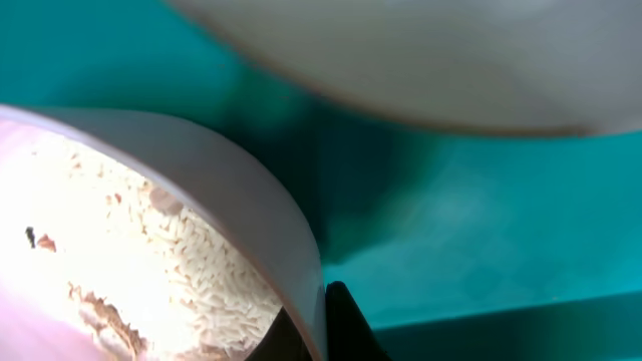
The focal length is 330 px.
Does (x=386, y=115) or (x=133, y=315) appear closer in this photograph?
(x=386, y=115)

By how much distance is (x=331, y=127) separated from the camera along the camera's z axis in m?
0.093

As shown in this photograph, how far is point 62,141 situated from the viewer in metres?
0.090

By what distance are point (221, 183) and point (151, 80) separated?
0.041m

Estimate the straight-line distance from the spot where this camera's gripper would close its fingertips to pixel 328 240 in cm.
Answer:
1.9

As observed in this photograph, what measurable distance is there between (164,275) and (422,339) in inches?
3.67

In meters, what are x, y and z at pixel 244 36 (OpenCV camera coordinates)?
(-0.020, -0.038, 0.084)

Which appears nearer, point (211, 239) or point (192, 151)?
point (192, 151)

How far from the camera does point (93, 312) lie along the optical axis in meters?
0.118

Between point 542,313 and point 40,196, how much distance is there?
0.165 metres

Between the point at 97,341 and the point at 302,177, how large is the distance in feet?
0.326

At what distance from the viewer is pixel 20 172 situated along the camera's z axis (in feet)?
0.303

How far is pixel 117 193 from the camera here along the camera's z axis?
99mm

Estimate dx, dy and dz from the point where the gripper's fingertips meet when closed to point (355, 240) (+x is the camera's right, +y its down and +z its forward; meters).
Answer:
(0.012, -0.015, 0.011)

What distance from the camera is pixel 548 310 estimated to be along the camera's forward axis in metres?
0.107

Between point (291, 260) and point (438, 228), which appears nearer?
point (291, 260)

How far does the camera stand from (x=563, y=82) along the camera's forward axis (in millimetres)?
80

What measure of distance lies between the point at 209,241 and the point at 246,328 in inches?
1.35

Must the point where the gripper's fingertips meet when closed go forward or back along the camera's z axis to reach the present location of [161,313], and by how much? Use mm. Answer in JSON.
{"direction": "forward", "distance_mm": 22}

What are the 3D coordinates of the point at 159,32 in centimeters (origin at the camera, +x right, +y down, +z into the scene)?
(-4.4, -4.0, 8.7)

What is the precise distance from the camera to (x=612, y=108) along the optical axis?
8.1cm

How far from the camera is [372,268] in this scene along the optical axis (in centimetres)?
11.0

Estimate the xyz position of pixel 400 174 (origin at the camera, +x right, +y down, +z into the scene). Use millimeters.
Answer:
(23, -2, 95)

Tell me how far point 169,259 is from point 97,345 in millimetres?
49

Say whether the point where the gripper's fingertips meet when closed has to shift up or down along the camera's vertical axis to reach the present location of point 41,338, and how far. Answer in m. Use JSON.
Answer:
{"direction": "down", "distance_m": 0.020}
